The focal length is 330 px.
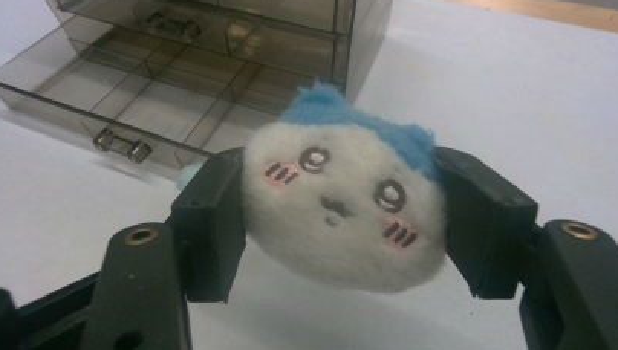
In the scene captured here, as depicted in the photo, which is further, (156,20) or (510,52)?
(510,52)

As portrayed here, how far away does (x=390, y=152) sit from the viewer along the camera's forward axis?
0.073m

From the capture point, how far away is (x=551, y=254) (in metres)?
0.061

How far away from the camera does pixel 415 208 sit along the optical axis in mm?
73

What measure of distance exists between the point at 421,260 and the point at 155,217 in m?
0.163

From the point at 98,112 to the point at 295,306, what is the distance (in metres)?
0.196

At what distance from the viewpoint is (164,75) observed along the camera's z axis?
26.0 cm

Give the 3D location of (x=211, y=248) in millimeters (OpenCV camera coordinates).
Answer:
(-20, 15, 67)

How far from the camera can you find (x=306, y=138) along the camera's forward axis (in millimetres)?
77

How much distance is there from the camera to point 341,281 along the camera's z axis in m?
0.074

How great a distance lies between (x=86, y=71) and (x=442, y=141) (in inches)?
10.98

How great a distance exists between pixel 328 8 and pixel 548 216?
0.172 meters

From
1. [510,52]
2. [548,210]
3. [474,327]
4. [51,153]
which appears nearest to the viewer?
[474,327]

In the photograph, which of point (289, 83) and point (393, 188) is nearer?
point (393, 188)

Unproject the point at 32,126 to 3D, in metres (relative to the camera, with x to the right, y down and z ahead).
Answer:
(-0.193, -0.034, 0.233)

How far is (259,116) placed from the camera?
234mm

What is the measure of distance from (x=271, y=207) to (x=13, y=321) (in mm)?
47

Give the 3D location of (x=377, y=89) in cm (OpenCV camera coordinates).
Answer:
(5.3, -6.7, 25.8)

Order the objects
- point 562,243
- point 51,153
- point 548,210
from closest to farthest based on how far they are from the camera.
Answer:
point 562,243, point 548,210, point 51,153

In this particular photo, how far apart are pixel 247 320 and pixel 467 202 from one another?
124 mm

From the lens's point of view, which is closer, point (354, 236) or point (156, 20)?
point (354, 236)

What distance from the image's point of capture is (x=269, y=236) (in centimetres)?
7.6

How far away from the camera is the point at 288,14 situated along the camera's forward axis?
180mm
